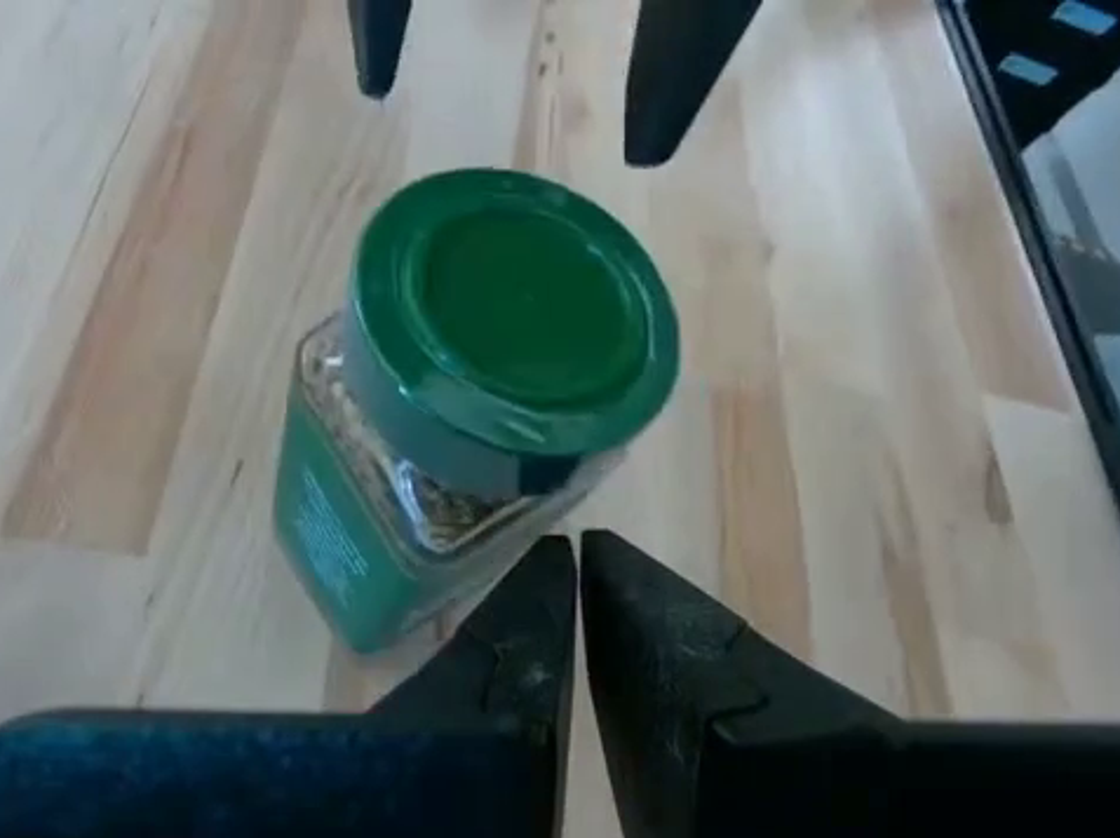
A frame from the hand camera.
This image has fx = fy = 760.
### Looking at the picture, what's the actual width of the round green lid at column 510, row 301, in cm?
4.3 cm.

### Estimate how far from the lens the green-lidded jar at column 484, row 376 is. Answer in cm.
8.8 cm.

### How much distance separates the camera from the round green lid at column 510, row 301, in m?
0.095 m.

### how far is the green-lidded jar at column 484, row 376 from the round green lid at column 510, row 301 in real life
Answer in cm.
1.2 cm.

